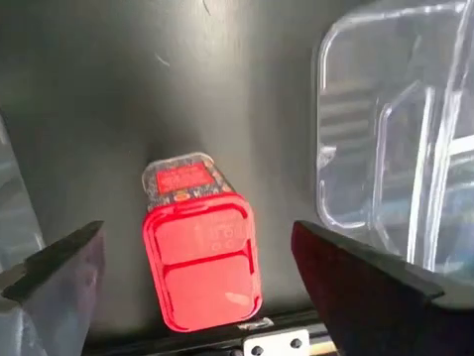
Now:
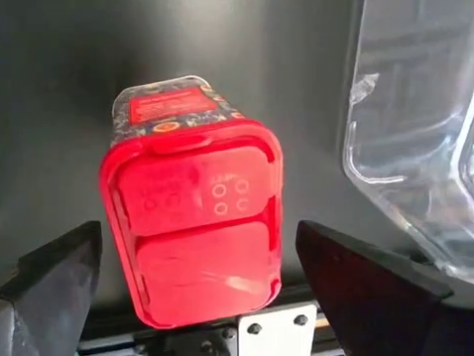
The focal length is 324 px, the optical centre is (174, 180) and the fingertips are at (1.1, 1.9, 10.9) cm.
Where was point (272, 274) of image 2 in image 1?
[254, 291]
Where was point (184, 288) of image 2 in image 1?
[196, 300]
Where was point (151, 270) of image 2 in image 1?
[174, 287]
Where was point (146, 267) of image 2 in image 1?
[170, 285]
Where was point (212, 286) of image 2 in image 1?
[214, 299]
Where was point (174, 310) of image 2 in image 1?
[190, 317]
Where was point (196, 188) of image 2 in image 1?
[200, 235]
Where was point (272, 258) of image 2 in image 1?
[253, 280]
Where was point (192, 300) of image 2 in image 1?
[202, 309]
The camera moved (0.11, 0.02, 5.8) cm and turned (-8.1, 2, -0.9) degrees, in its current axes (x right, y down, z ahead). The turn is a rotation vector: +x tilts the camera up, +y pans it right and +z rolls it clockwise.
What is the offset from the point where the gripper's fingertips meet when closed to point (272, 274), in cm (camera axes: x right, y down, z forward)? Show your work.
Same point in image 1: (254, 291)
Lens distortion: small
Corrected for the turn = (254, 291) rotated by (8.1, -2, 0.9) degrees = (238, 242)
Disparity in x = 238 − 272 = -34 px
Pixels from centre = 238 − 174 = 64 px
Depth = (focal length × move right − pixels from centre × move ahead) ÷ disparity = (324 × 0.11 − 64 × 5.8) ÷ (-34) = (35.64 − 371.2) ÷ (-34) = -335.56 ÷ (-34) = 9.9 cm
Right of the camera = (x − centre x) × depth ÷ focal length = (272 − 174) × 9.9 ÷ 324 = 3.0 cm
Down from the camera = (y − centre y) × depth ÷ focal length = (274 − 180) × 9.9 ÷ 324 = 2.9 cm
From the fingertips = (right, down, depth) − fingertips = (3.0, 2.9, 9.9) − (1.1, 1.9, 10.9) = (1.9, 1.0, -1.0) cm
Is that point where the fingertips would close? yes
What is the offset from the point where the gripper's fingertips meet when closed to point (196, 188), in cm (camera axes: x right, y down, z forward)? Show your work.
Same point in image 1: (200, 235)
Lens distortion: small
Corrected for the turn = (200, 235) rotated by (8.1, -2, 0.9) degrees = (188, 189)
Disparity in x = 188 − 196 = -8 px, too small to triangulate
Depth ≈ 8.2 cm
Right of the camera = (x − centre x) × depth ÷ focal length = (196 − 174) × 8.2 ÷ 324 = 0.6 cm
Down from the camera = (y − centre y) × depth ÷ focal length = (188 − 180) × 8.2 ÷ 324 = 0.2 cm
From the fingertips = (right, down, depth) − fingertips = (0.6, 0.2, 8.2) − (1.1, 1.9, 10.9) = (-0.5, -1.7, -2.7) cm
Is that point where the fingertips would close? no
